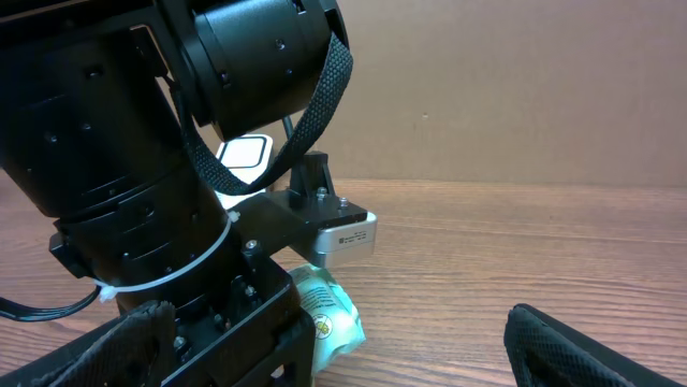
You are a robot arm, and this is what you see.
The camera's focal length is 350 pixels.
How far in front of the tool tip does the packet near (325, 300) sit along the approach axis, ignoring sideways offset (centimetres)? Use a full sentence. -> Only counting the approach direction, the packet near (325, 300) is forward of the fingertip plane by 8.6 centimetres.
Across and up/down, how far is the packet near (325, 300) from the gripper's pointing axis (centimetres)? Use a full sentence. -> The alignment correction needed for the packet near (325, 300) in the gripper frame is 0.9 centimetres to the left and 7.0 centimetres down.
